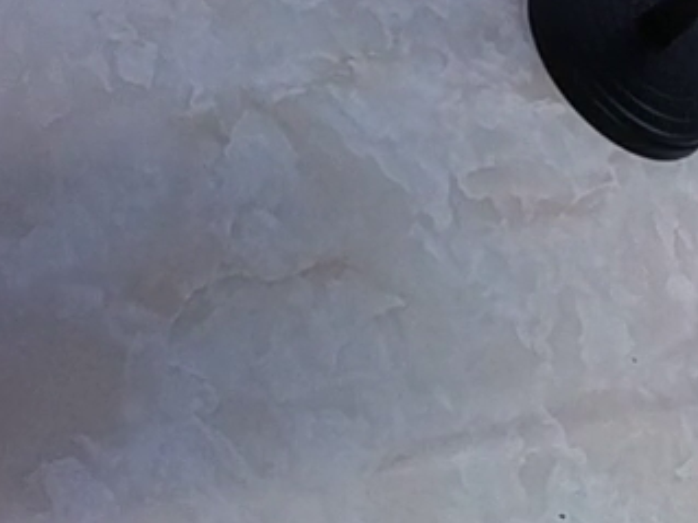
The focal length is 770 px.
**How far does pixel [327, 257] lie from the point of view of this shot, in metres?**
I'd estimate 0.242 m.

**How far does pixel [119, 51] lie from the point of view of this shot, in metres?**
I'd estimate 0.237 m.

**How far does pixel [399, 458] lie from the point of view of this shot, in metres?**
I'd estimate 0.230 m.

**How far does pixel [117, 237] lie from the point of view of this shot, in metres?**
I'd estimate 0.218 m.

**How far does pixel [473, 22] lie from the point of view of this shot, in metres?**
I'd estimate 0.301 m.

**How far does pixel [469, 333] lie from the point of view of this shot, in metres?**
I'd estimate 0.254 m.

